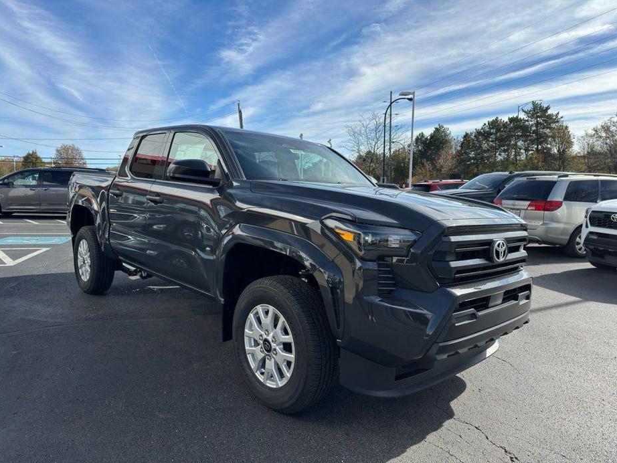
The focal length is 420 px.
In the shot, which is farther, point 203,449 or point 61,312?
point 61,312

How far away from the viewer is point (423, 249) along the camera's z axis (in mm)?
2223

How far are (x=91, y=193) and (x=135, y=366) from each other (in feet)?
8.25

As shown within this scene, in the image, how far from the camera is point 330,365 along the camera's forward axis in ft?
7.96

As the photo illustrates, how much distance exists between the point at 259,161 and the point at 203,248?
2.77 feet

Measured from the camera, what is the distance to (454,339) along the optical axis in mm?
2219

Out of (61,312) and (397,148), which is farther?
(397,148)

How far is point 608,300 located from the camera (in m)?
5.50

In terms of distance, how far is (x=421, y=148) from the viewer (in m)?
65.8

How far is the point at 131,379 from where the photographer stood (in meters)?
3.10

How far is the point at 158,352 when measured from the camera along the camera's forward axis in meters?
3.61

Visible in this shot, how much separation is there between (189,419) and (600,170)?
41257mm

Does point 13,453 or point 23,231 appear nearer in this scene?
point 13,453

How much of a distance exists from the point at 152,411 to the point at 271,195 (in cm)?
159

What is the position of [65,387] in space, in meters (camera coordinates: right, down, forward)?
(-1.72, 1.11, 2.97)

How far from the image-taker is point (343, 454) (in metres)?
2.30

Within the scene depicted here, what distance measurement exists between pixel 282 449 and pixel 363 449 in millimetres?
451

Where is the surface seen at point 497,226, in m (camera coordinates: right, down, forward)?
(1.21, -0.03, 2.67)

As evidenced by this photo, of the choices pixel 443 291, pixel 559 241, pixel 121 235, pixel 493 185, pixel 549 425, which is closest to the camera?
pixel 443 291

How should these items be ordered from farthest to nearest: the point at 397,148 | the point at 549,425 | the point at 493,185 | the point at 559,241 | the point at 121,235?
the point at 397,148
the point at 493,185
the point at 559,241
the point at 121,235
the point at 549,425

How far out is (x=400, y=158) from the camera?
5342cm

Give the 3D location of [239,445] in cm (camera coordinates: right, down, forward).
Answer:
(-39, 120, 235)

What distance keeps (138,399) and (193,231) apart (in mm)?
1271
